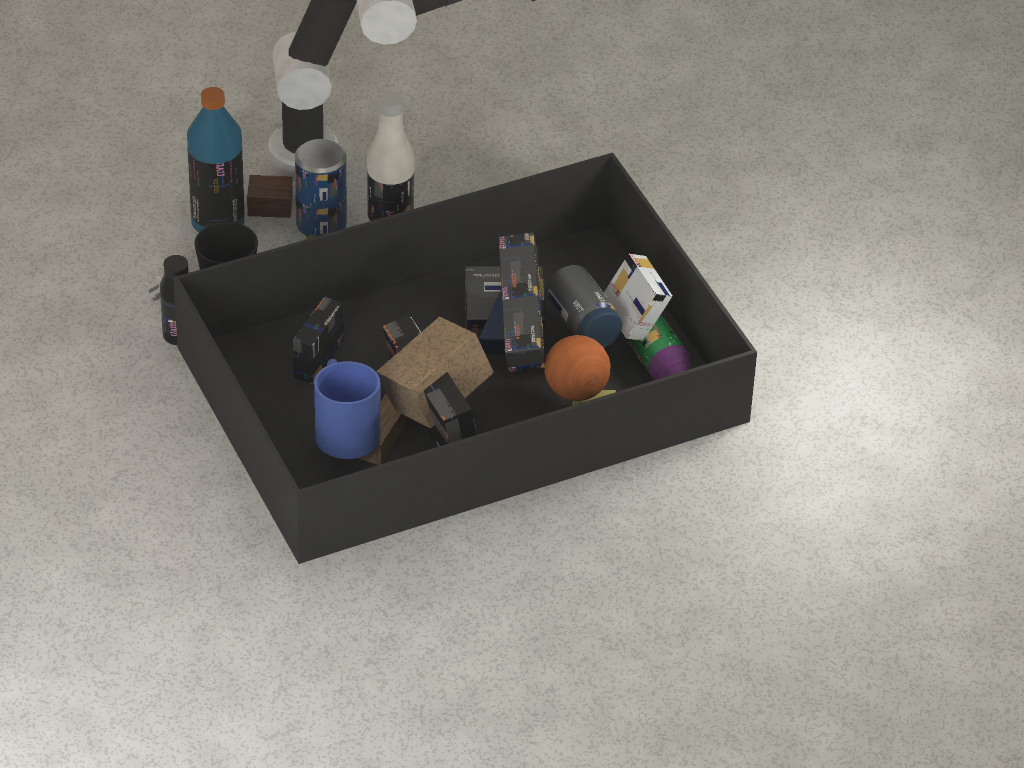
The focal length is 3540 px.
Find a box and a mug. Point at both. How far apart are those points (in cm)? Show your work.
Box: pixel (318, 340), depth ~ 434.7 cm
Mug: pixel (347, 409), depth ~ 418.3 cm
Gap across the image ~ 9.4 cm
Depth gap = 434.7 - 418.3 = 16.4 cm
Distance = sqrt(gap across the image**2 + depth gap**2) = sqrt(9.4**2 + 16.4**2) = 18.9 cm
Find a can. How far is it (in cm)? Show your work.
Position in the image: (320, 187)
Edges: (321, 139), (321, 234)
Size in the image = 234 - 139 = 95 px
Actual size ~ 12.5 cm
Distance = focal length * actual size / size in the image = 3540 * 12.5 / 95 = 465.8 cm
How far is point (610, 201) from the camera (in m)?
4.571
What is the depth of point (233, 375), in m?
4.220
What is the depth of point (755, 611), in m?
4.134
